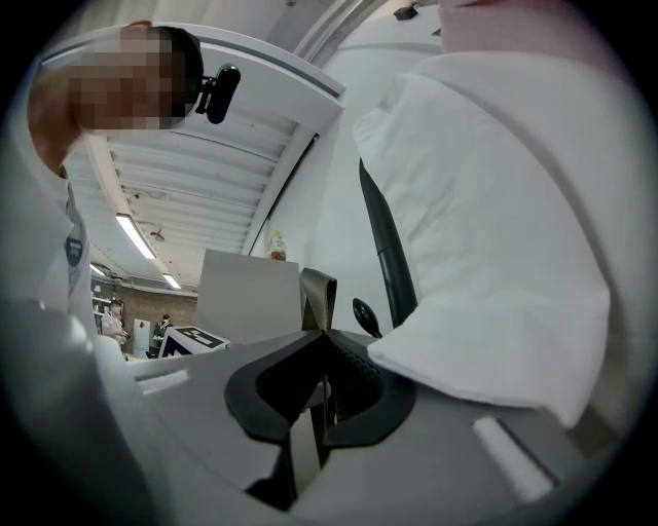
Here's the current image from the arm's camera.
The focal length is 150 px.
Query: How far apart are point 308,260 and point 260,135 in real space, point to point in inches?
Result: 40.2 in
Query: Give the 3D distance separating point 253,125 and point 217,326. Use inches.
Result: 49.2 in
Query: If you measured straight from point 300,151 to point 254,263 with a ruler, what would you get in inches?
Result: 35.2 in
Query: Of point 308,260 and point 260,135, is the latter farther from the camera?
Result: Yes
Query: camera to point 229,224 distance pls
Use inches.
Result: 66.8 in
